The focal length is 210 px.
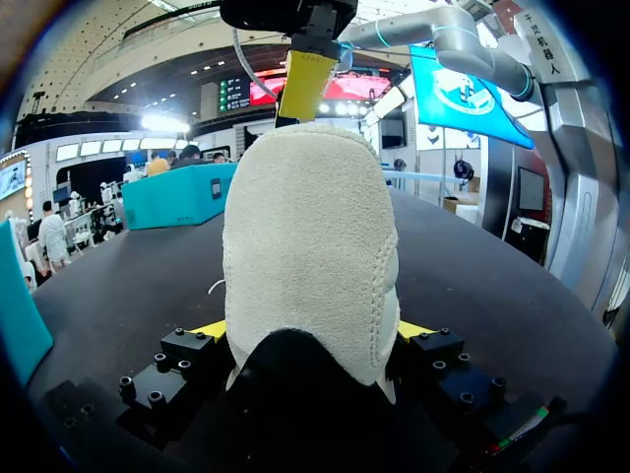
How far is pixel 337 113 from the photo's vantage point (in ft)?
16.698

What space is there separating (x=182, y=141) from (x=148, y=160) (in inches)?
55.34

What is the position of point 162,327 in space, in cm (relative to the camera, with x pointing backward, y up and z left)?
(-13.3, -7.4, 12.9)

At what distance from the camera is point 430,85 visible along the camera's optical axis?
3.103ft

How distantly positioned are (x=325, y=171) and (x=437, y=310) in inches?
6.33

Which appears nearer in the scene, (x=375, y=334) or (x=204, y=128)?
(x=375, y=334)

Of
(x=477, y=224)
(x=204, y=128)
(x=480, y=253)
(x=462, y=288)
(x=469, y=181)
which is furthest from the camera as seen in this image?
(x=204, y=128)

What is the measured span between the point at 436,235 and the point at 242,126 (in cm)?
675.7

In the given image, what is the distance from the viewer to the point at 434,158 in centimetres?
352.8

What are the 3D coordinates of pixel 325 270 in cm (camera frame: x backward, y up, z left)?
(-5.8, -0.8, -0.3)

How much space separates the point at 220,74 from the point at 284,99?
7251mm

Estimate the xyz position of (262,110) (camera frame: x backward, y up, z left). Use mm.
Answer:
(-5348, 4007, 1555)

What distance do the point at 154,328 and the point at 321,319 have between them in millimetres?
167

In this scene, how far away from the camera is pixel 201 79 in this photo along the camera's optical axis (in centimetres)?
433.1

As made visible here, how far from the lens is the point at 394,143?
4.841 metres

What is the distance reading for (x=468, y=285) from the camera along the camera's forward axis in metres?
0.178

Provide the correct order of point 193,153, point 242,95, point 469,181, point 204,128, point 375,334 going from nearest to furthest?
point 375,334, point 193,153, point 469,181, point 242,95, point 204,128

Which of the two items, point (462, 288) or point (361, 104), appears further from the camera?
point (361, 104)

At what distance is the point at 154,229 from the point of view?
43.4 cm

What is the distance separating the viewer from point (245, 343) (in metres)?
0.062

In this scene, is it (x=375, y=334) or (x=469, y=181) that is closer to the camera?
(x=375, y=334)

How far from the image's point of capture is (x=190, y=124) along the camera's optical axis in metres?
5.051

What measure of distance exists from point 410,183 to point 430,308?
4805 millimetres
